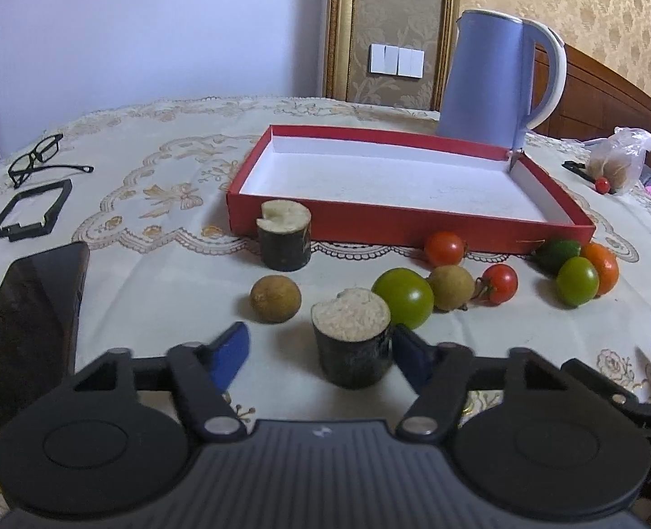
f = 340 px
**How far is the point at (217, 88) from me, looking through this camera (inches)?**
Approximately 34.2in.

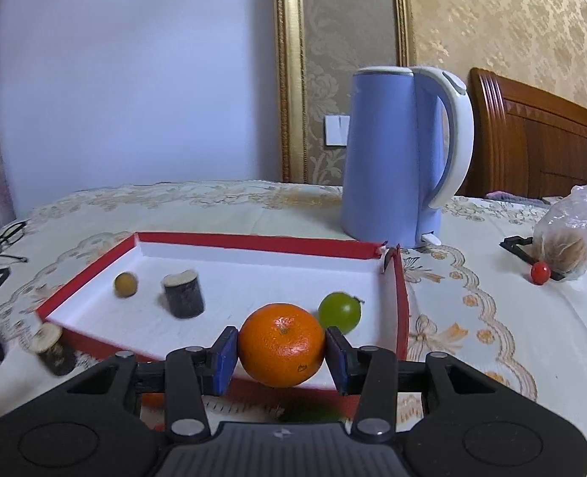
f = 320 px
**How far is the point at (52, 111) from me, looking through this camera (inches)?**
Approximately 34.4in.

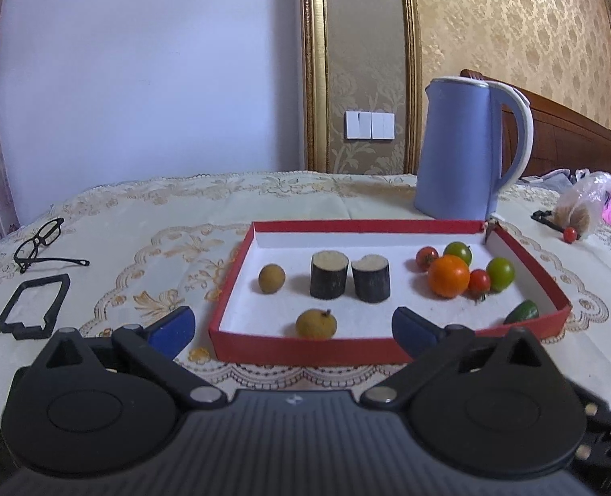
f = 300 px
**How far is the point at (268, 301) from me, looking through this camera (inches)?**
Approximately 10.6in.

